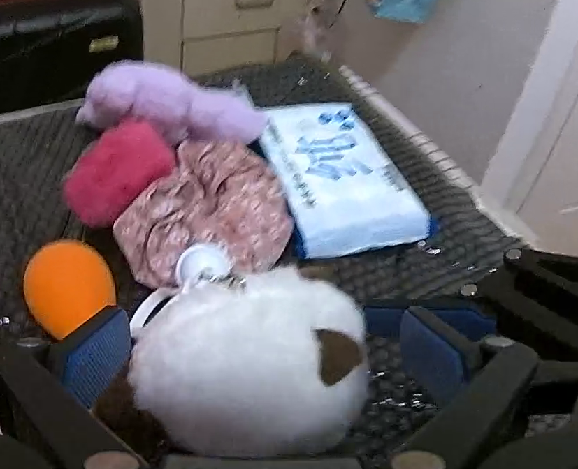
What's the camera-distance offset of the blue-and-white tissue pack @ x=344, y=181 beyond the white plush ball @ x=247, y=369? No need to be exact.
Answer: Around 14 centimetres
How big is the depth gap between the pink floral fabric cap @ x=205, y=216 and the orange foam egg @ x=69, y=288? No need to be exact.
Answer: Around 5 centimetres
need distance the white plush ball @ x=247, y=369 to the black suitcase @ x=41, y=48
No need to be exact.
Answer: Around 76 centimetres
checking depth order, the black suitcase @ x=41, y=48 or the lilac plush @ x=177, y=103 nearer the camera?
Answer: The lilac plush
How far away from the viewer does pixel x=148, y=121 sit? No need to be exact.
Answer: Around 26 centimetres
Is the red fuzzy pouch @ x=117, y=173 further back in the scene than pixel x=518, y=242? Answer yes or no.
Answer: No
